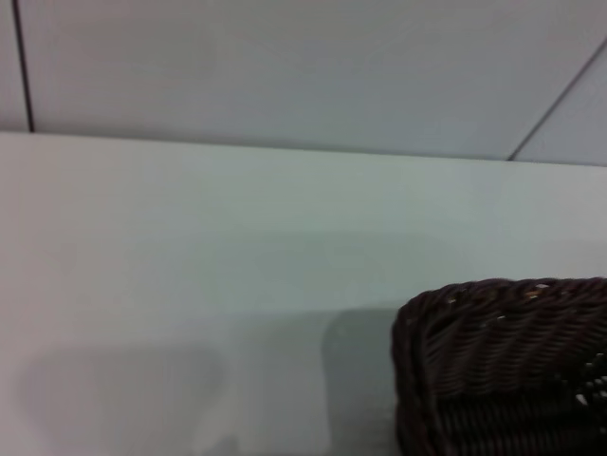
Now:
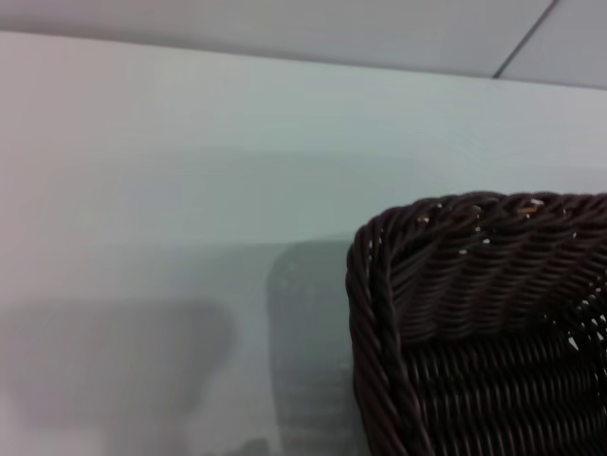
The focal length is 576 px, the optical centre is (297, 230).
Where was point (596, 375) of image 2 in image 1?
[601, 428]
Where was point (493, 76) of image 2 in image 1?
[508, 159]
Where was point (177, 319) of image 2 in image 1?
[250, 378]
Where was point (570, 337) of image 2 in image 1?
[578, 394]
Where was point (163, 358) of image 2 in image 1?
[240, 410]
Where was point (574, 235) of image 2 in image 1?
[574, 311]
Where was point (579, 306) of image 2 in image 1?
[584, 367]
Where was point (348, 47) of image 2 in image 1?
[382, 140]
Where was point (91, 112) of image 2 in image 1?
[175, 203]
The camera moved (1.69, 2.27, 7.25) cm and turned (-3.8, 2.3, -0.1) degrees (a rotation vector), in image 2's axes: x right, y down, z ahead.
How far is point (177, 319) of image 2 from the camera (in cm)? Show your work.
Same point in image 1: (250, 378)
Lens distortion: small
Corrected for the turn = (250, 378) rotated by (3.8, -2.3, 0.1) degrees = (227, 338)
Disparity in x = 227 - 177 = 50 px
Pixels from centre = 227 - 297 = -70 px
Depth = (focal length * move right - pixels from centre * move ahead) / disparity = (576 * 1.69 - (-70) * 7.25) / 50 = (973.44 - (-507.5)) / 50 = 1480.94 / 50 = 29.6 cm
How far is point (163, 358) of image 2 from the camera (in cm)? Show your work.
Same point in image 1: (240, 410)
Lens distortion: small
Corrected for the turn = (240, 410) rotated by (3.8, -2.3, 0.1) degrees = (218, 369)
Disparity in x = 218 - 163 = 55 px
Pixels from centre = 218 - 297 = -79 px
Depth = (focal length * move right - pixels from centre * move ahead) / disparity = (576 * 1.69 - (-79) * 7.25) / 55 = (973.44 - (-572.75)) / 55 = 1546.19 / 55 = 28.1 cm
